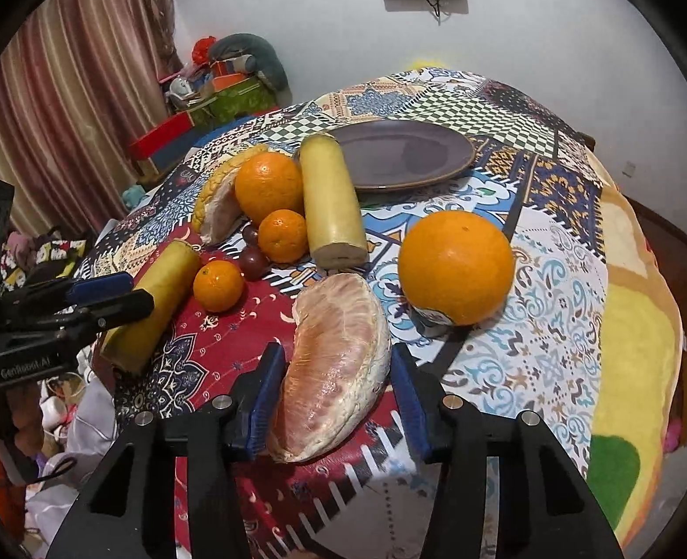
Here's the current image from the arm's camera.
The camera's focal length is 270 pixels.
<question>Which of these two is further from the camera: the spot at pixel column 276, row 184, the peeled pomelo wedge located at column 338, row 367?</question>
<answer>The spot at pixel column 276, row 184 is further.</answer>
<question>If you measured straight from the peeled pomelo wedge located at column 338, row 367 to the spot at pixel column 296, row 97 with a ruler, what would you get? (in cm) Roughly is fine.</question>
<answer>I get 184 centimeters.</answer>
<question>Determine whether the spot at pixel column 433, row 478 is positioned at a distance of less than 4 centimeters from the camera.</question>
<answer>no</answer>
